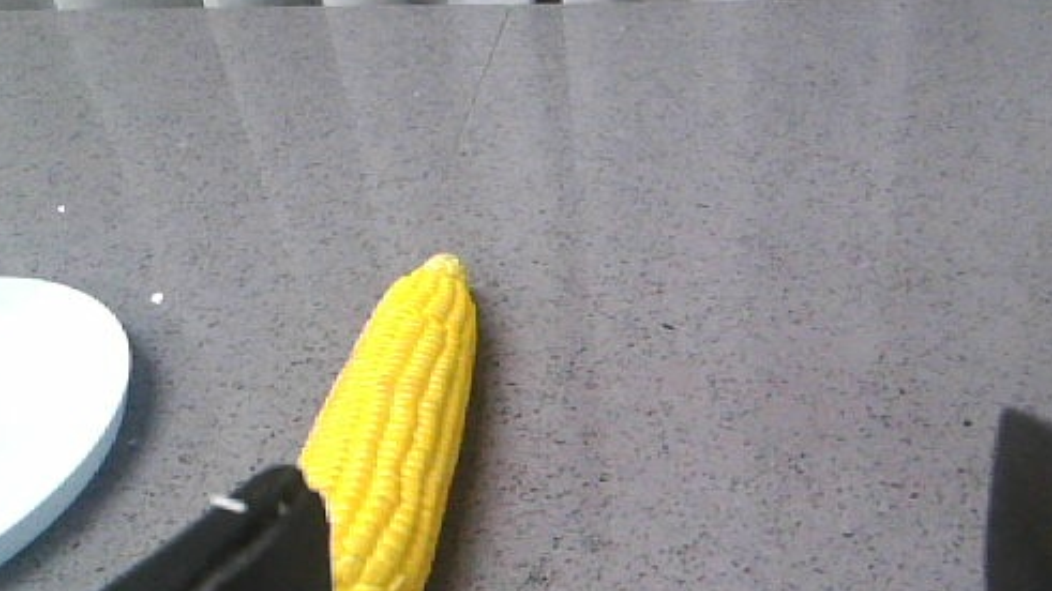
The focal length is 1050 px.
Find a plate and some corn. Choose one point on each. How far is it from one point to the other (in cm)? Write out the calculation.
Plate: at (48, 360), depth ≈ 43.5 cm
Corn: at (378, 457), depth ≈ 33.0 cm
Gap in the image plane ≈ 16.2 cm
Depth gap = 43.5 - 33.0 = 10.5 cm
Total distance = √(gap in the image plane² + depth gap²) = √(16.2² + 10.5²) = 19.3 cm
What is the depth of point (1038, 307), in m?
0.451
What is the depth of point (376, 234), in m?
0.517
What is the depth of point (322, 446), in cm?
33.7
